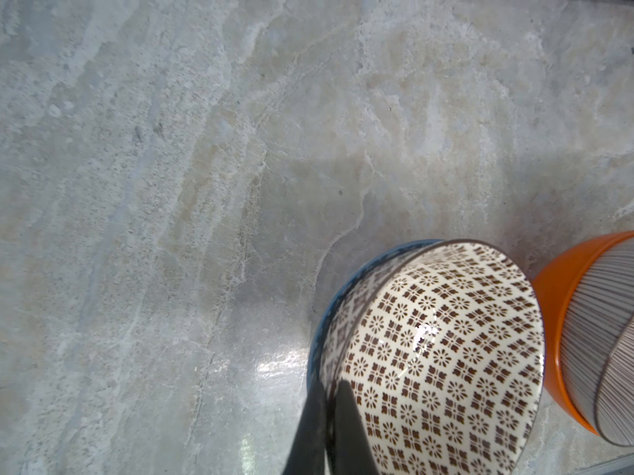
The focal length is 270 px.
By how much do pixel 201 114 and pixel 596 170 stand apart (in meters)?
0.288

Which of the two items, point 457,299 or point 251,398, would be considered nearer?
point 457,299

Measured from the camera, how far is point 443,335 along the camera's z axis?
0.479 ft

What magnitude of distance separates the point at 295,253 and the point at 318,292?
0.029 meters

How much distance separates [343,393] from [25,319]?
18.2 centimetres

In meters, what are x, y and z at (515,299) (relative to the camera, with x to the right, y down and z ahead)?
(0.095, 0.028, 0.122)

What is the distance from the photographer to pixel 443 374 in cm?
14.4

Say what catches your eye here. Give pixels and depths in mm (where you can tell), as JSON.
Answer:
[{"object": "blue bowl", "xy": [365, 270]}, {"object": "black-and-white bowl", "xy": [440, 353], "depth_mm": 146}]

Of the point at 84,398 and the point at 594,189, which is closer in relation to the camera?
the point at 84,398

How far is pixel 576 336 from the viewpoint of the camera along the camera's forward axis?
12.7 cm

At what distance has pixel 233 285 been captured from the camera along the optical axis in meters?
0.167

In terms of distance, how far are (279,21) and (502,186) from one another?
180mm

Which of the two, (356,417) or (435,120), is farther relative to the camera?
(435,120)

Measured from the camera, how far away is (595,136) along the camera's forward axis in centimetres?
19.6

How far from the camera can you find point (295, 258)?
0.171m

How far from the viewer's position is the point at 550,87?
18.9cm

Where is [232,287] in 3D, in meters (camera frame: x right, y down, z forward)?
(-0.052, 0.029, 0.166)

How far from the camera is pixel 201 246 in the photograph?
0.535 ft
